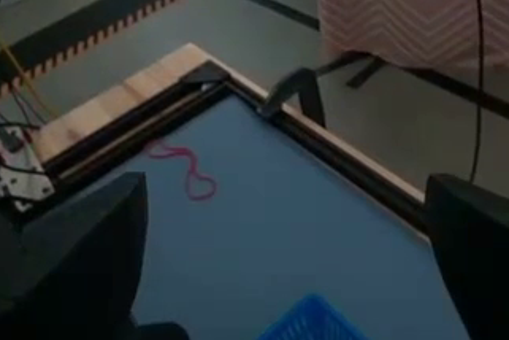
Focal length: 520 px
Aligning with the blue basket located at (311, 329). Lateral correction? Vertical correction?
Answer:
right: 4.7cm, then down: 28.2cm
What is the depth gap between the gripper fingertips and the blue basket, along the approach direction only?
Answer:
about 25.4cm
